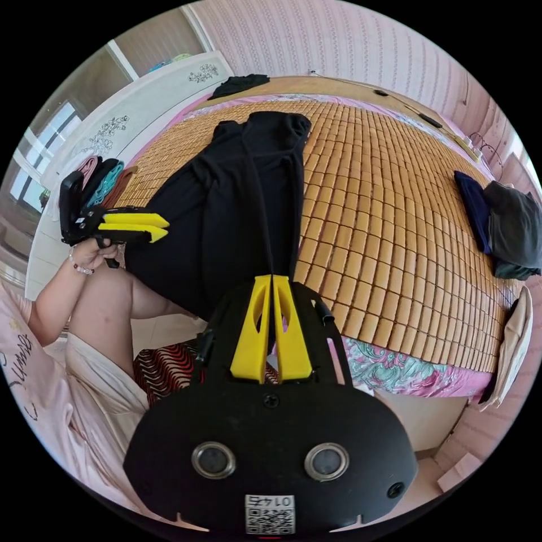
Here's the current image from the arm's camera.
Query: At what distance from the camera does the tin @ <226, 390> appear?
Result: I don't see a tin.
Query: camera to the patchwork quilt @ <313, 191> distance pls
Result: I can't spot any patchwork quilt.
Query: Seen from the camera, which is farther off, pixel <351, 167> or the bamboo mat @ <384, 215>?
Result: Pixel <351, 167>.
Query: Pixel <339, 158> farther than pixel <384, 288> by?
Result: 3.4 inches.
